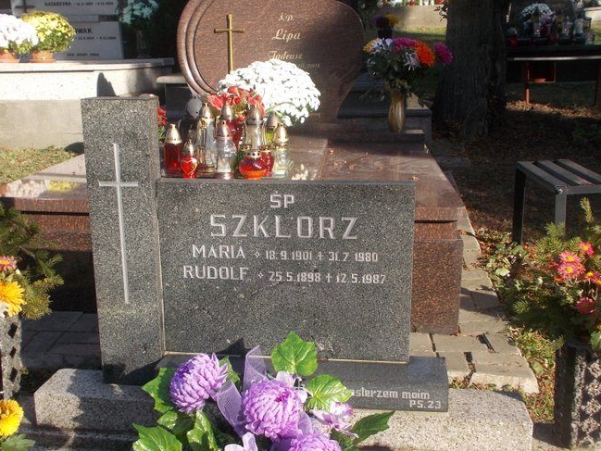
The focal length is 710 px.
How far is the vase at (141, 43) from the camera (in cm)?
635.0
